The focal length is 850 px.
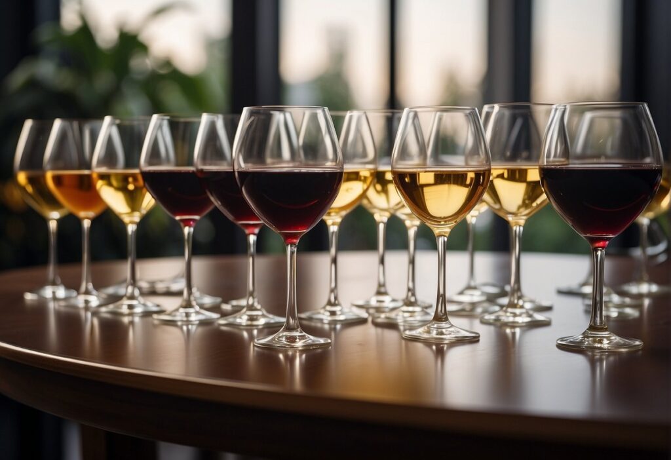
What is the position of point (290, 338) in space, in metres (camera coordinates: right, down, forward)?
(-0.06, 0.13, 1.04)

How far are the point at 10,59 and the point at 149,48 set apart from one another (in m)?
1.65

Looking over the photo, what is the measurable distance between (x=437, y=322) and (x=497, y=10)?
369cm

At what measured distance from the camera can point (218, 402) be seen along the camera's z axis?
0.82 m

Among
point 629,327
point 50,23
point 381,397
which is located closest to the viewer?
point 381,397

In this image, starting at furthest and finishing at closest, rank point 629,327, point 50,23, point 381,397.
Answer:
point 50,23
point 629,327
point 381,397

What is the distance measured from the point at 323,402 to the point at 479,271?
115 cm

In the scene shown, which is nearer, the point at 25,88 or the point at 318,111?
the point at 318,111

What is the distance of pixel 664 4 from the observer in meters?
4.12

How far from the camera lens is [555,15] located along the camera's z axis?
4.39 metres

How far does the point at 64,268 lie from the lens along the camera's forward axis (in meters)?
1.99

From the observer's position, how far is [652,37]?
4.16m

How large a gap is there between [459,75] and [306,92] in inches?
35.7

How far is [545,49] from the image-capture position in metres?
4.46

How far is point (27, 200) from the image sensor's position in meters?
1.63

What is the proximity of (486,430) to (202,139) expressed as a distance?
692 mm

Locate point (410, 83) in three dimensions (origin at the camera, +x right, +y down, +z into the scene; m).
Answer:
(0.42, -0.82, 4.75)

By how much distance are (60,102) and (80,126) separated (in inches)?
135

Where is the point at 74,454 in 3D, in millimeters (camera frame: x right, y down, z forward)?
(-1040, 894, 3391)

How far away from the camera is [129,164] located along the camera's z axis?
140cm

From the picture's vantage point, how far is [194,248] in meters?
5.23

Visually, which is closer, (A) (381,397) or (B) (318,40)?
(A) (381,397)

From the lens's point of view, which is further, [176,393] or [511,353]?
[511,353]
